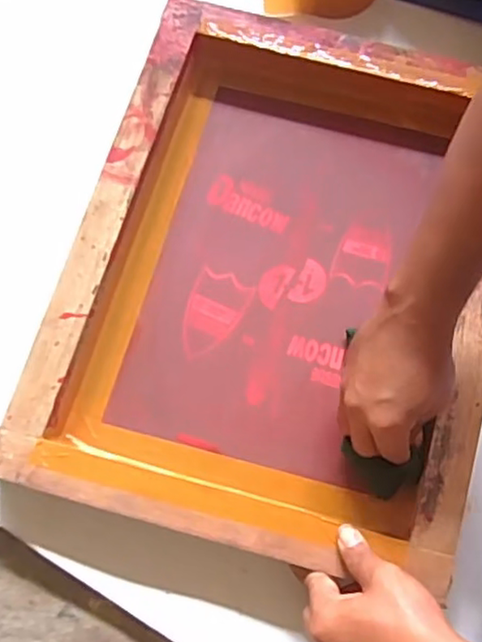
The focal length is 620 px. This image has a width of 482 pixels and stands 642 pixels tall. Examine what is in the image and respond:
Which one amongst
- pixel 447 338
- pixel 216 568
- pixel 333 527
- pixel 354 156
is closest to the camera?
pixel 447 338

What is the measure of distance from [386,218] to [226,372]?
208mm

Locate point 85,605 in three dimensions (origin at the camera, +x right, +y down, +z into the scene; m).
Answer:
(-0.125, 0.232, 0.531)

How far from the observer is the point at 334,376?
0.55 m

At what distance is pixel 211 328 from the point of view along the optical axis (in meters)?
0.57

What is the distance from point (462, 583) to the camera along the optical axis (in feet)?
1.64

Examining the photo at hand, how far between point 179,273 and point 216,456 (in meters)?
0.17

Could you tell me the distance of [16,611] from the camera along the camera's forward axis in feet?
1.76

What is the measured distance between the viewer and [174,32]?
0.60m

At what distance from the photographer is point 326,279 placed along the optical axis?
1.880 feet

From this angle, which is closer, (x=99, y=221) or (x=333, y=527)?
(x=333, y=527)

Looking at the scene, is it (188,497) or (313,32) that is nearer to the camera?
(188,497)

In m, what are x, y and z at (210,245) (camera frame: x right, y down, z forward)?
(-0.027, -0.071, 0.587)

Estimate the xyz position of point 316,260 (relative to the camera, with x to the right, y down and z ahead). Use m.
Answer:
(0.071, -0.057, 0.578)

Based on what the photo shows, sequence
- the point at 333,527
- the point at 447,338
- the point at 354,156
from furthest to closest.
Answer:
1. the point at 354,156
2. the point at 333,527
3. the point at 447,338

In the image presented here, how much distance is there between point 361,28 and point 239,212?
0.24 m

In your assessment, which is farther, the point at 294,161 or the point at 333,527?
the point at 294,161

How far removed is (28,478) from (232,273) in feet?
0.79

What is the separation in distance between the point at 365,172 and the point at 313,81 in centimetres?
10.1

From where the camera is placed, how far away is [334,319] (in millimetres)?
562

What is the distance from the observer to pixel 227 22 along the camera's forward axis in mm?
601

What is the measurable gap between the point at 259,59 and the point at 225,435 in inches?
14.12

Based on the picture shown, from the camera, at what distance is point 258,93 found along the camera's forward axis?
614 mm
